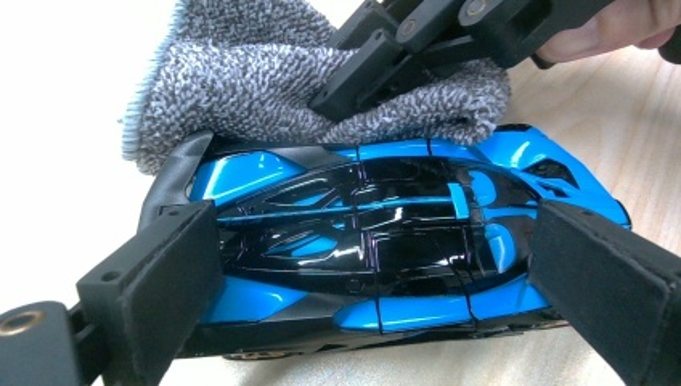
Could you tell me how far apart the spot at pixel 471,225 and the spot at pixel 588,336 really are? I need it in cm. 3.6
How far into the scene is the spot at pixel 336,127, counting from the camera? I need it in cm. 12.6
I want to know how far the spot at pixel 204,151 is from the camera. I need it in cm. 10.9
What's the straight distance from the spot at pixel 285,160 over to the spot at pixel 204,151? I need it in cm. 2.5
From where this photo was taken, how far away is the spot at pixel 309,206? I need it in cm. 10.0
